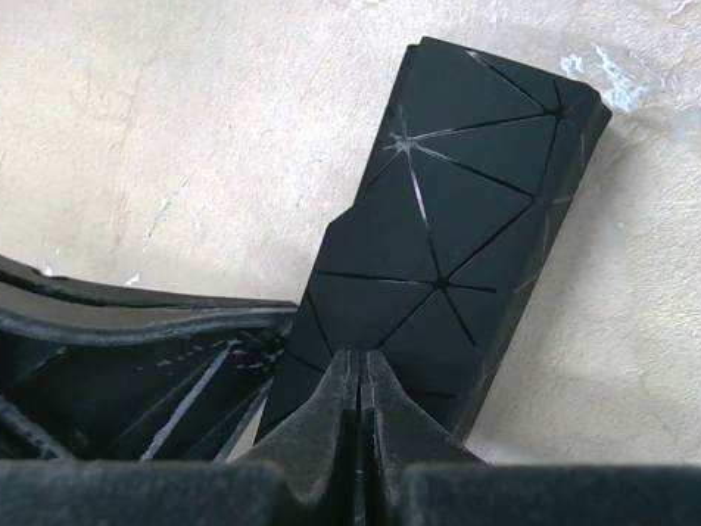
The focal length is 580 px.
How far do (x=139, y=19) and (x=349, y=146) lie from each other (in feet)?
0.369

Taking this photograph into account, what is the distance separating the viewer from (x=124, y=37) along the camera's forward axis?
0.244 meters

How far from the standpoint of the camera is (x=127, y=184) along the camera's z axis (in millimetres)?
244

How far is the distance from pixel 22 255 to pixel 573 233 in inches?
9.69

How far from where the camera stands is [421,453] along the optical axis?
8.0cm

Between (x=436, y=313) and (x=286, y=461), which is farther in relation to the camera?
(x=436, y=313)

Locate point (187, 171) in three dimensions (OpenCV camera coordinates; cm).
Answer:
(-6.3, -3.5, 22.9)

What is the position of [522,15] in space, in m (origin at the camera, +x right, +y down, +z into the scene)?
(0.050, -0.071, 0.170)

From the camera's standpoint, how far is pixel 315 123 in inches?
7.96

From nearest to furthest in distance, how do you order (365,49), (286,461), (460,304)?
(286,461), (460,304), (365,49)

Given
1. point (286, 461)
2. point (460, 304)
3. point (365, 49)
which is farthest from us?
point (365, 49)

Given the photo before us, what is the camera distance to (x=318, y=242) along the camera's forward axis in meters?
0.202

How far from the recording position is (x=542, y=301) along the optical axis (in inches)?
6.57

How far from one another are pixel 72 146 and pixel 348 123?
0.449 feet

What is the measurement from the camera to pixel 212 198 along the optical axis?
223 mm

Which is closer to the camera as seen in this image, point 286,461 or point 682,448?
point 286,461

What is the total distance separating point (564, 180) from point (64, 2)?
23.5 cm

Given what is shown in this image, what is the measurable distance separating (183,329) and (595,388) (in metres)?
0.115

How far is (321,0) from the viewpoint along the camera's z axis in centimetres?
20.1

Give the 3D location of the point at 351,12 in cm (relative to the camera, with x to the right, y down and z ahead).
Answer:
(0.0, -8.2, 19.6)

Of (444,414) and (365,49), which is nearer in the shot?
(444,414)

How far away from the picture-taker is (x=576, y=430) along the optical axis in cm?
16.2

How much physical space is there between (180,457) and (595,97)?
5.59 inches
